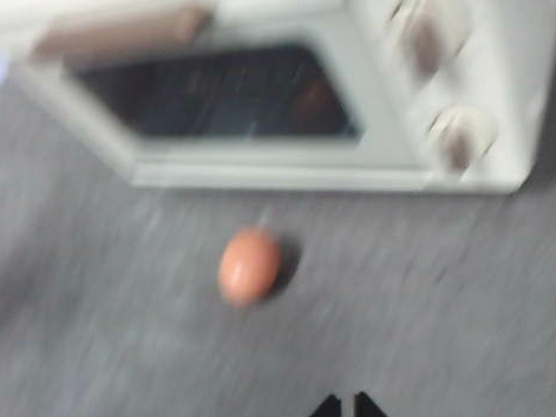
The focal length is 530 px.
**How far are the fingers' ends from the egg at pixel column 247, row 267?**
~11 in

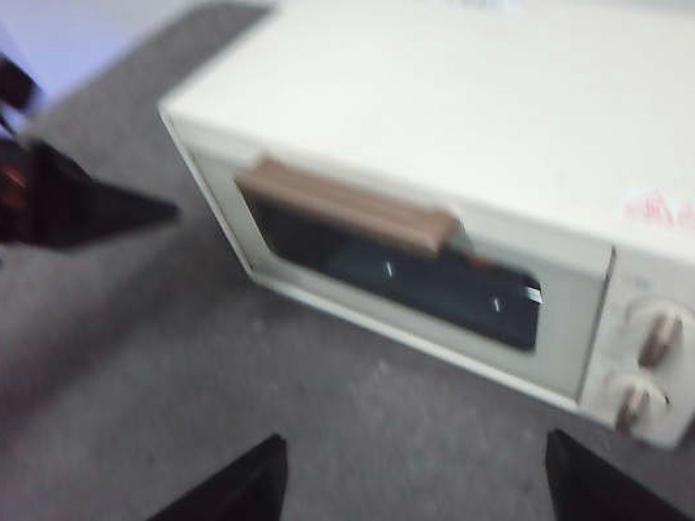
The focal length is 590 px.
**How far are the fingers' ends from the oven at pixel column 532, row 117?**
~10 in

